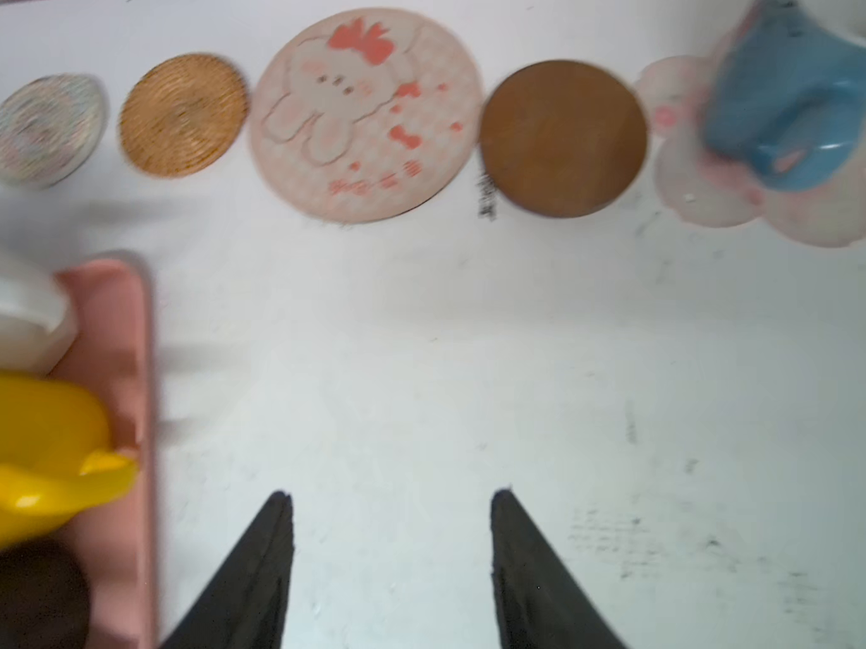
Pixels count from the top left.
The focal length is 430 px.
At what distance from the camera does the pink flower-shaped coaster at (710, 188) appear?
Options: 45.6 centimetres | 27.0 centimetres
27.0 centimetres
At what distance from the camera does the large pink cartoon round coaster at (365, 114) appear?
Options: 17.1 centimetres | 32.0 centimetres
32.0 centimetres
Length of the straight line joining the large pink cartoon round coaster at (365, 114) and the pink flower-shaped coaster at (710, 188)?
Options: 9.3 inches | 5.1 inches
9.3 inches
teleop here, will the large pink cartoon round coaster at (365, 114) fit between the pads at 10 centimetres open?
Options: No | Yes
No
